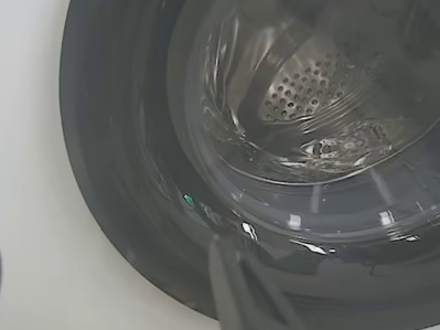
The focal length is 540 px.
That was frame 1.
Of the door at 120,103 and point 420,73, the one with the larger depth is point 420,73.
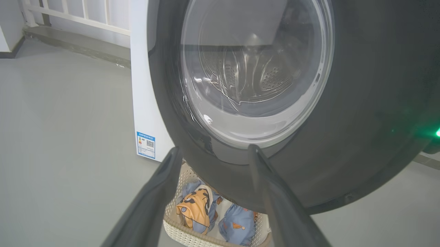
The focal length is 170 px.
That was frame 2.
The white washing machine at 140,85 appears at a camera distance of 47 centimeters.
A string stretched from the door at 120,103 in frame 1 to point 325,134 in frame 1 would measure 21 centimeters.
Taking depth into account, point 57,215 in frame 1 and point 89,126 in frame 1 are 12 centimeters apart.
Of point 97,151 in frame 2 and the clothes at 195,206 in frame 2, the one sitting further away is point 97,151 in frame 2.
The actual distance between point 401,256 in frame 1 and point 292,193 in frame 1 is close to 12 centimeters.
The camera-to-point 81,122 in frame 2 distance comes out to 73 centimeters.
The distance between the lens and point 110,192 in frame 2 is 53 centimeters.
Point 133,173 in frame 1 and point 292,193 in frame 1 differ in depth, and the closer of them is point 133,173 in frame 1.
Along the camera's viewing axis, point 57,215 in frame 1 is 49 centimeters out.
